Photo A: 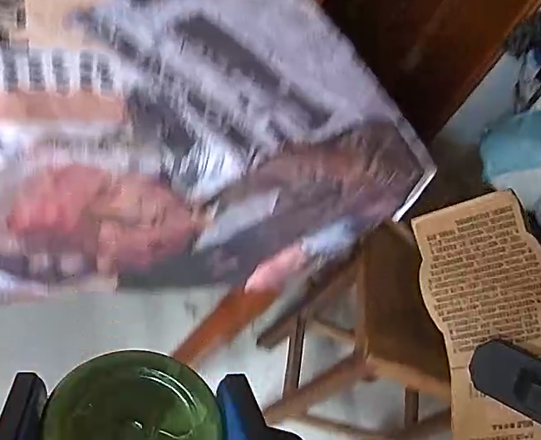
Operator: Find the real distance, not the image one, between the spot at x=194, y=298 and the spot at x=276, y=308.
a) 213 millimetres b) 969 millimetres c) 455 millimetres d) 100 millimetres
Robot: a
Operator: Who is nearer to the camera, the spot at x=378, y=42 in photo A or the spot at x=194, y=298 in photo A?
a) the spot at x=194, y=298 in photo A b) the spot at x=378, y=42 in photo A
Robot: a
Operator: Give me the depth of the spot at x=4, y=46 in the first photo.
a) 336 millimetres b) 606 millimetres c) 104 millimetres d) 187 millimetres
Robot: a
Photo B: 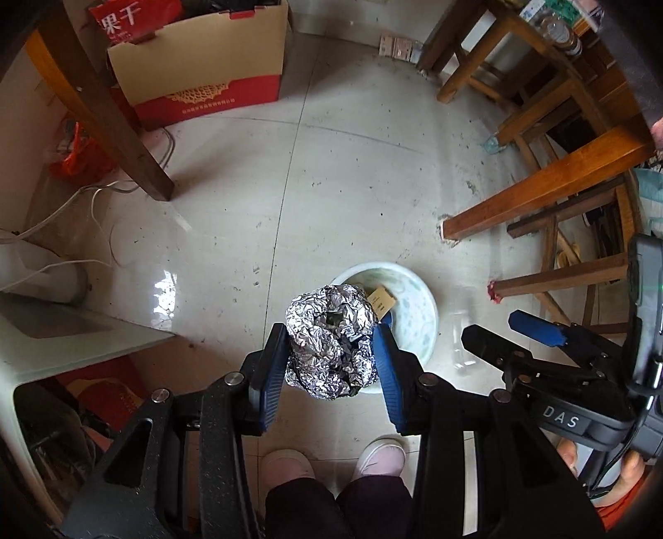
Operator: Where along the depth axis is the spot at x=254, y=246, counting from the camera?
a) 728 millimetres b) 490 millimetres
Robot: b
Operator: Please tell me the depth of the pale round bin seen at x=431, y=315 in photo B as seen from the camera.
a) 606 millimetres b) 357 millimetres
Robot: b
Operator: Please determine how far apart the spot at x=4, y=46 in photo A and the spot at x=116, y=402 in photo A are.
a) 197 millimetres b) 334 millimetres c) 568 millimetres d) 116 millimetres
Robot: b
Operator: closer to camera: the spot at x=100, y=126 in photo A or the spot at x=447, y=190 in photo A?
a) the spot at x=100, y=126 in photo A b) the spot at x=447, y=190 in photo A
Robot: a
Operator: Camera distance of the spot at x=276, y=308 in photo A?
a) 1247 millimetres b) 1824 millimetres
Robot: a
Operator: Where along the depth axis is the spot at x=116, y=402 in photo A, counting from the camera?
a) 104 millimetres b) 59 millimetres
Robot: a
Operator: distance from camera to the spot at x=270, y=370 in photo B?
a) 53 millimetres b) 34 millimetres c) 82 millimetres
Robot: c
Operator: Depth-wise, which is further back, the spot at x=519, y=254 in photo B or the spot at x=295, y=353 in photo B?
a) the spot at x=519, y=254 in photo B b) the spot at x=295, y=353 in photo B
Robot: a
